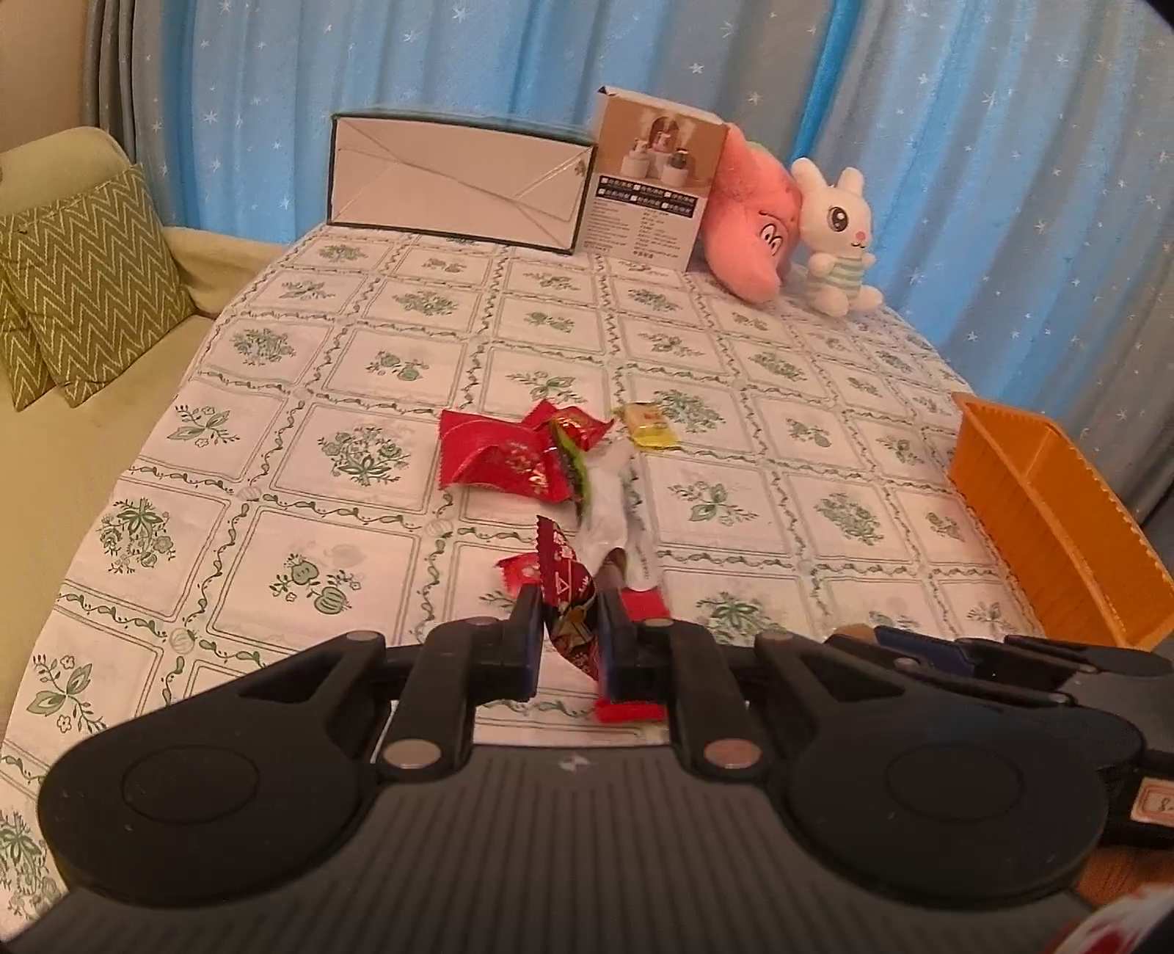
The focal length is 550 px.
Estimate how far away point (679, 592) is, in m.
0.261
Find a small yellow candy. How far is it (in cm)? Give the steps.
Position in the image: (650, 428)
Opposite edges: (636, 402), (659, 448)
Span in pixels = √((659 − 636)² + (448 − 402)²) = 51 px
Real span ≈ 3.4 cm
Depth = focal length × real span ÷ span in pixels = 550 × 3.4 ÷ 51 = 36.7 cm
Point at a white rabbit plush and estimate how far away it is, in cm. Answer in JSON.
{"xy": [833, 216], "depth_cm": 52.9}
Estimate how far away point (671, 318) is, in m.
0.483
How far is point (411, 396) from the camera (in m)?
0.329
